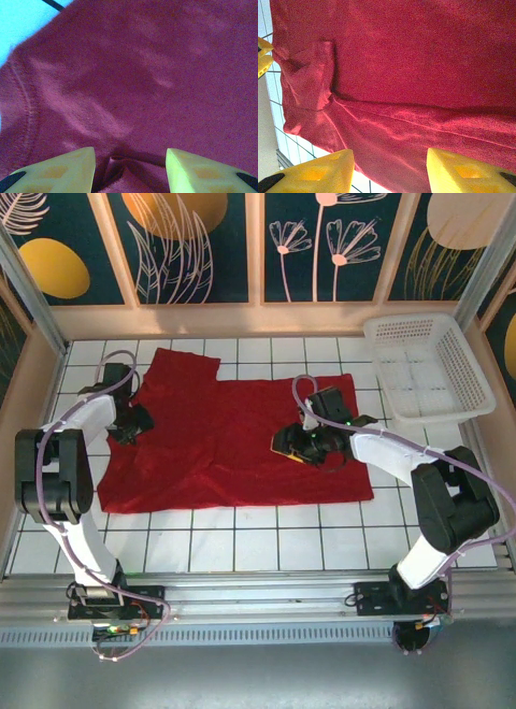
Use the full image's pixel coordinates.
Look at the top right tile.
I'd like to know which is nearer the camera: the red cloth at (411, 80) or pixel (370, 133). The red cloth at (411, 80)
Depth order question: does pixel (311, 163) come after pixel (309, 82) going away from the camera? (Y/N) N
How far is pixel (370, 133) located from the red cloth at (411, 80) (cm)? ~9.7 cm
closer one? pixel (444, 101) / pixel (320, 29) Pixel (444, 101)
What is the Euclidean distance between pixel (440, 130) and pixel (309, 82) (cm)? ~24.9 cm
